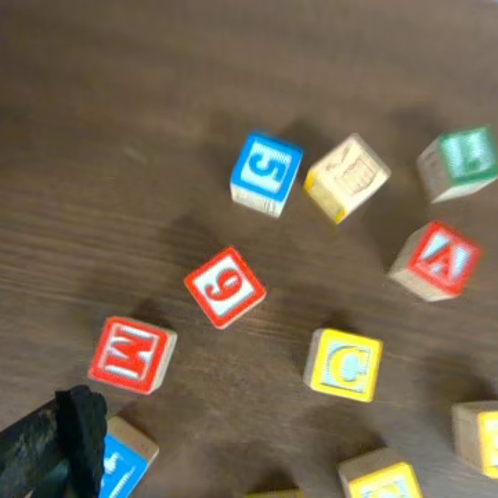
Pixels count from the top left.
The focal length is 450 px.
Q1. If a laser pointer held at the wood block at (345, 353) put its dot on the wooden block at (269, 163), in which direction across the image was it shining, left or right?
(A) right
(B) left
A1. (B)

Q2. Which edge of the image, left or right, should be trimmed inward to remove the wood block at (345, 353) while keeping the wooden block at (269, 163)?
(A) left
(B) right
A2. (B)

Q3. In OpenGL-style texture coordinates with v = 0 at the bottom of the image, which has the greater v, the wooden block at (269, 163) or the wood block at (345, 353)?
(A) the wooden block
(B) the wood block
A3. (A)

